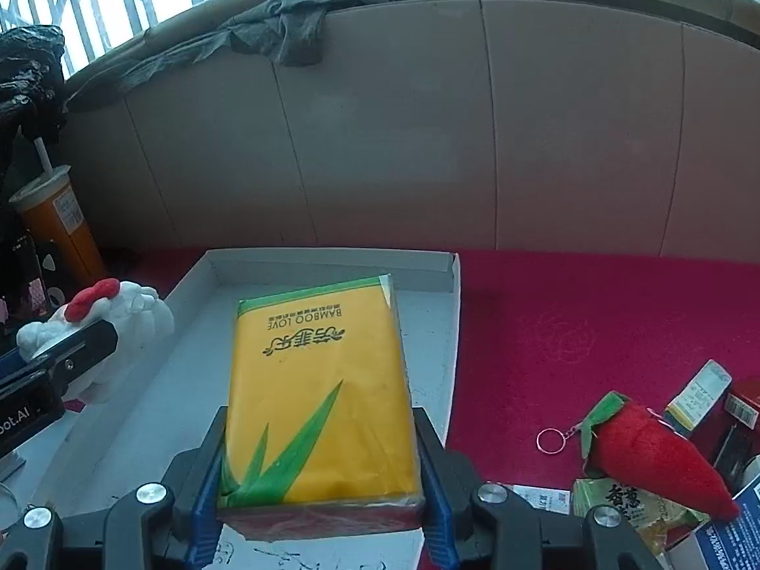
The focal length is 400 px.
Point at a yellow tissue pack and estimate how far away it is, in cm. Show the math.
Location: (319, 392)
Edge pixels: (228, 395), (408, 389)
Size in the image = sqrt((408 - 228)^2 + (395 - 389)^2) = 180 px
Real size ≈ 4.7 cm
Depth = focal length * real size / size in the image = 400 * 4.7 / 180 = 10.4 cm
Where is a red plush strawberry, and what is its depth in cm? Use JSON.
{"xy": [654, 451], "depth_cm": 14.0}
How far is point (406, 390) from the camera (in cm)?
9.9
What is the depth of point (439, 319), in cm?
32.6
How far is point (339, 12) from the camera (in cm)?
28.3
